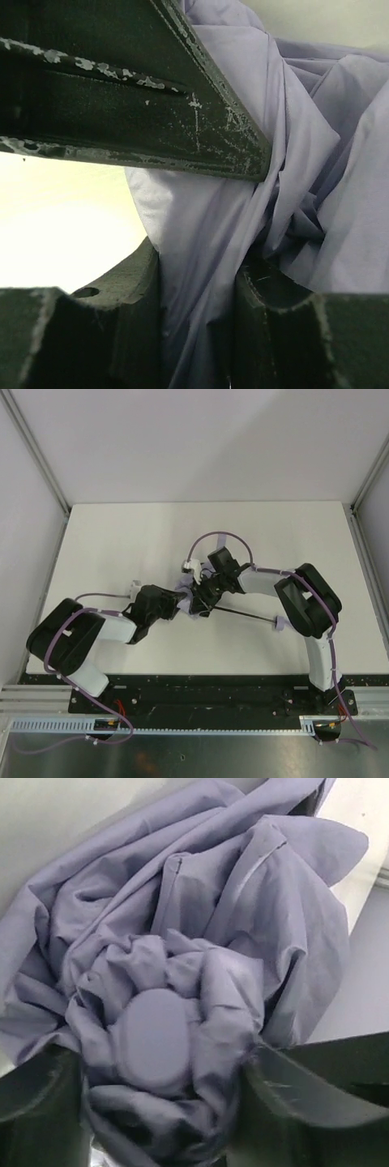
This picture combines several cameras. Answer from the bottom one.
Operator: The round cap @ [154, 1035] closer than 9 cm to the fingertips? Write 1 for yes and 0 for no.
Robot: 1
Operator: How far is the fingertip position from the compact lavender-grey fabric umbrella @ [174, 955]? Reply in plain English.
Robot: Straight-line range from the fingertips to the compact lavender-grey fabric umbrella @ [174, 955]: 3.8 cm.
